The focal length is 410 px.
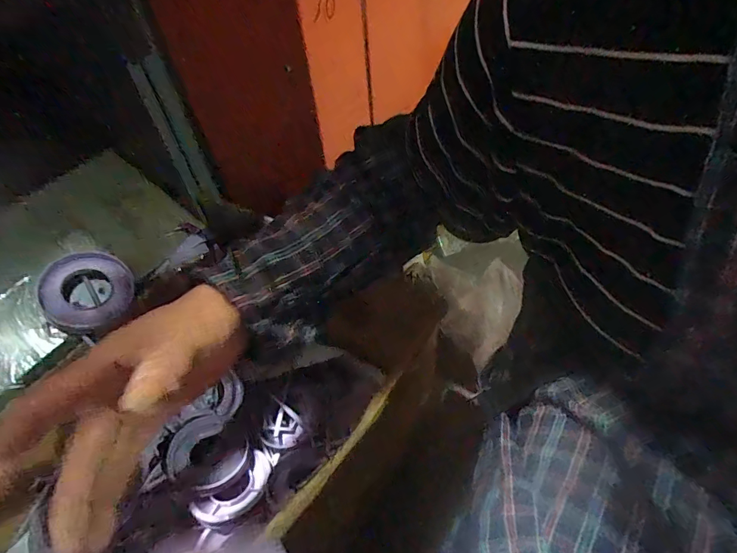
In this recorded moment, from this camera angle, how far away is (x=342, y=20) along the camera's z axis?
0.517 metres

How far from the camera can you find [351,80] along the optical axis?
0.624 m

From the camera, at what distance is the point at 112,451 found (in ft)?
0.745

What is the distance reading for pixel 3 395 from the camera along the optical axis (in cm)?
58.4

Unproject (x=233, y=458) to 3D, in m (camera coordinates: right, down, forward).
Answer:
(-0.219, 0.295, 0.672)

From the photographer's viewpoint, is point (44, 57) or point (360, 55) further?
point (360, 55)

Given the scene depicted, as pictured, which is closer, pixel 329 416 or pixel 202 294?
pixel 202 294

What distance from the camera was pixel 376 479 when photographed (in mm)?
738

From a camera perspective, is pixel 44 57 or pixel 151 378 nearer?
pixel 151 378

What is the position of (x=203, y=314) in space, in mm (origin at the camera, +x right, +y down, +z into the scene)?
(-97, 22, 243)

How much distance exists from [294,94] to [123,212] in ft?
1.203

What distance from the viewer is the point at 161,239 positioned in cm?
77.6

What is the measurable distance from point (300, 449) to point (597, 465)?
1.765 ft

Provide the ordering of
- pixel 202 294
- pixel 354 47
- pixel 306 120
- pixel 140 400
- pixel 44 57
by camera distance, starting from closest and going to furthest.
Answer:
pixel 140 400, pixel 202 294, pixel 44 57, pixel 354 47, pixel 306 120

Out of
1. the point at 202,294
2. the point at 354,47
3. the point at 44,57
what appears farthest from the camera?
the point at 354,47

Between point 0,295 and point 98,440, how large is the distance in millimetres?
548

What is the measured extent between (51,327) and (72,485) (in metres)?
0.522

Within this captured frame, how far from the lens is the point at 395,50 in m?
0.960

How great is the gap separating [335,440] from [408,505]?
0.586 feet

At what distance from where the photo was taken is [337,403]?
72.3 cm

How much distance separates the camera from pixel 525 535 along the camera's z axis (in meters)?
0.220

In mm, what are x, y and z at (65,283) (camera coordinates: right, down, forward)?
(-467, 10, 634)

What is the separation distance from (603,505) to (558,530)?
2.9cm
